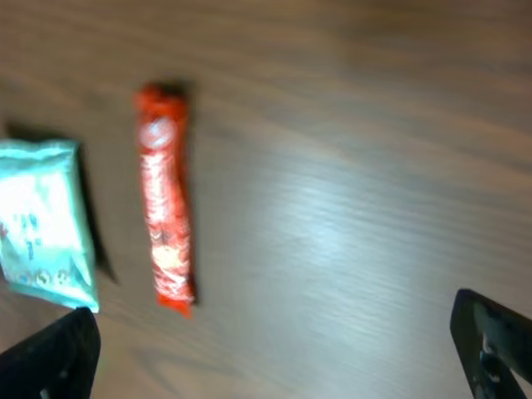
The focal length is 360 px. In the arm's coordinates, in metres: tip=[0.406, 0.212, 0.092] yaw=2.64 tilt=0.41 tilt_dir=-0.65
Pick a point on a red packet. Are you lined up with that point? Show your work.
Red packet: pixel (162, 105)
Spot straight below the gripper: (344, 202)
Gap right in the picture: about -0.099 m
Gap up in the picture: about 0.043 m
Picture right, in the arm's axes = (cos(yaw), sin(yaw)) = (cos(2.64), sin(2.64)) = (-0.877, 0.481)
Picture up, in the arm's axes = (-sin(yaw), cos(yaw)) = (-0.481, -0.877)
Move = gap right * picture right + gap up * picture up = -0.099 * (-0.877, 0.481) + 0.043 * (-0.481, -0.877) = (0.066, -0.085) m
New position = tip + move = (0.406, 0.212) + (0.066, -0.085) = (0.472, 0.127) m
Distance to move = sqrt(0.066^2 + (-0.085)^2) = 0.108 m
Lined up (within 0.02 m)? 0.108 >= 0.02, so no
